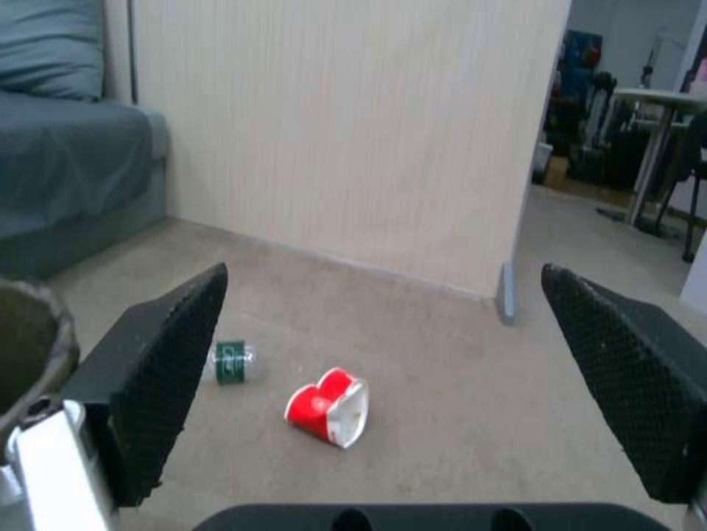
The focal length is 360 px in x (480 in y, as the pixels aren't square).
The surface at [143, 91] sits 126.5 cm from the camera.
The z-distance from the camera to the surface at [503, 386] is 85.6 cm.
As the crow flies, the surface at [487, 366] to the surface at [649, 35] is 610.5 cm.
In this image, the depth of the surface at [649, 35] is roughly 496.7 cm.
